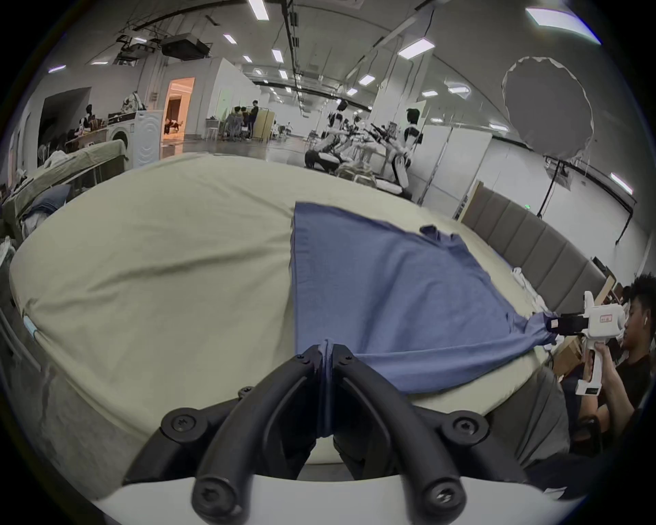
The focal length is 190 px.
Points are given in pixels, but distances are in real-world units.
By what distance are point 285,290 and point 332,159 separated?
393.6 cm

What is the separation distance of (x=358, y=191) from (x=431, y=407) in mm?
885

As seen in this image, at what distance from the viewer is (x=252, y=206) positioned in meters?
0.41

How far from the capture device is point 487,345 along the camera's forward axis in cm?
19.3

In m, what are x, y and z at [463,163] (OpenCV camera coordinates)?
(2.146, -1.580, 2.324)

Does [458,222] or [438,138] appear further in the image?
[438,138]

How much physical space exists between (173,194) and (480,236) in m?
1.59

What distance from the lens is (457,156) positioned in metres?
2.45

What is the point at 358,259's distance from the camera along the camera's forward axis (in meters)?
0.34

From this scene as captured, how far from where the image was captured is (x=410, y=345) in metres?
0.22

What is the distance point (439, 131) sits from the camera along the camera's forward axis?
282.7 cm

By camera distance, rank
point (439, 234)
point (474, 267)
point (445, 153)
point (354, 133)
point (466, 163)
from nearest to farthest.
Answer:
1. point (474, 267)
2. point (439, 234)
3. point (466, 163)
4. point (445, 153)
5. point (354, 133)

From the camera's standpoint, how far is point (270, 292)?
0.23 m

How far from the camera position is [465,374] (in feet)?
0.53

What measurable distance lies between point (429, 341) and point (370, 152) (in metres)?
4.45

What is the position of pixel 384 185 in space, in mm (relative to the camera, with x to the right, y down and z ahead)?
(783, -1079, 2487)

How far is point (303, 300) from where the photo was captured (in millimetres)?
227

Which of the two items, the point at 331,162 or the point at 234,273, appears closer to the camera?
the point at 234,273

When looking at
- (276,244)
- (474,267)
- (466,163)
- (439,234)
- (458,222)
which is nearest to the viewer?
(276,244)

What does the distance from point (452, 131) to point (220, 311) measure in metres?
4.11

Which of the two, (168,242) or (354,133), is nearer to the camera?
(168,242)

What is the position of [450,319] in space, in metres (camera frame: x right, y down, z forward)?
(0.208, 0.095, 0.281)

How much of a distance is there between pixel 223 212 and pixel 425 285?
425 millimetres
